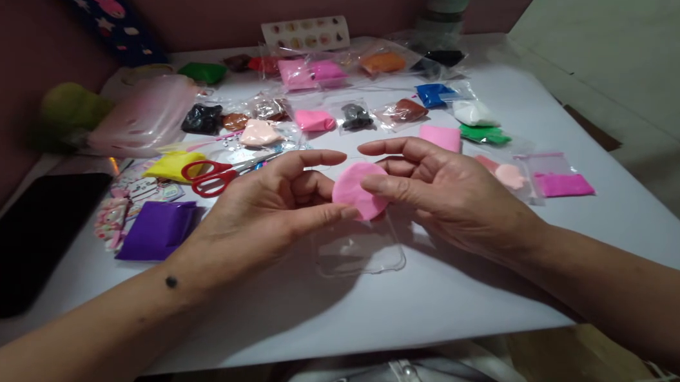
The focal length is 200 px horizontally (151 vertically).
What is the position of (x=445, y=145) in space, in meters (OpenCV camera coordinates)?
(0.112, -0.065, 0.212)

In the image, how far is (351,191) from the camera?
5.60 inches

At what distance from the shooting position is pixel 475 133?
24.2cm

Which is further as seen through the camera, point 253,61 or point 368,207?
point 253,61

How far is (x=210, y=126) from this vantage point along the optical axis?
25.6cm

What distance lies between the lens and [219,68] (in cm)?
31.1

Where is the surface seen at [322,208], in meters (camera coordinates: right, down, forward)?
(-0.011, 0.015, 0.134)

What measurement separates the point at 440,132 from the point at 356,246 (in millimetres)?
188

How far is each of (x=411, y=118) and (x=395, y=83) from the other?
11.4 cm

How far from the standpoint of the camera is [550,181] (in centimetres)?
21.9

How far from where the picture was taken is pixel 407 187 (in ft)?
0.39

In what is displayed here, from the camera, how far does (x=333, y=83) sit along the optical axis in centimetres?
29.9

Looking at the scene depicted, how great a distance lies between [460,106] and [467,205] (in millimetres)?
240

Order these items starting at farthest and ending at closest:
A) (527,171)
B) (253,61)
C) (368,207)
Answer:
(253,61) > (527,171) > (368,207)

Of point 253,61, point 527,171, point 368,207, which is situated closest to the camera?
point 368,207

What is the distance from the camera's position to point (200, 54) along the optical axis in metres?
0.37

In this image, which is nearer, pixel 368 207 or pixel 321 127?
pixel 368 207

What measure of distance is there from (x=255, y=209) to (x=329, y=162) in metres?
0.07

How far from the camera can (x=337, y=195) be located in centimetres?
14.5

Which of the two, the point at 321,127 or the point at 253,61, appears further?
the point at 253,61

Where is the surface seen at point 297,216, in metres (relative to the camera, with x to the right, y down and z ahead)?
(-0.025, 0.020, 0.124)

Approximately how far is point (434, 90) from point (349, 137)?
0.16 metres

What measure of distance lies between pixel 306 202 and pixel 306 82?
26.1 centimetres
